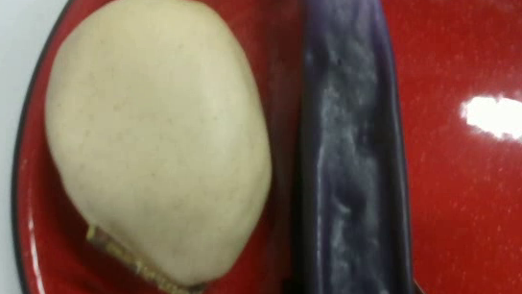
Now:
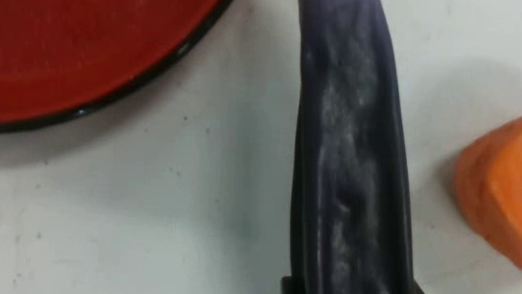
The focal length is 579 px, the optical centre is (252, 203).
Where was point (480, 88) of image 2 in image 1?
out of view
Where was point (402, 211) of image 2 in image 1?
moved
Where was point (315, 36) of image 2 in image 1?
moved
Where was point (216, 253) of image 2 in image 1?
out of view
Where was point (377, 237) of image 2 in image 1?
moved
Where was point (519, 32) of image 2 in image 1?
out of view
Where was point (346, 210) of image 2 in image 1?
moved
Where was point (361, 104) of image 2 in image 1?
moved
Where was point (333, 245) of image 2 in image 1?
moved
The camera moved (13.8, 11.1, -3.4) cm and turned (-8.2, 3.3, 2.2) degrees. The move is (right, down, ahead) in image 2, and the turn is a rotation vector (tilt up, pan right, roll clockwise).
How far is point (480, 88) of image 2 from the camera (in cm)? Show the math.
In image 1: out of view, so can't triangulate
Estimated depth ≈ 25.3 cm
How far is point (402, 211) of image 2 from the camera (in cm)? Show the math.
In image 1: it moved, so can't triangulate
Estimated depth ≈ 15.9 cm
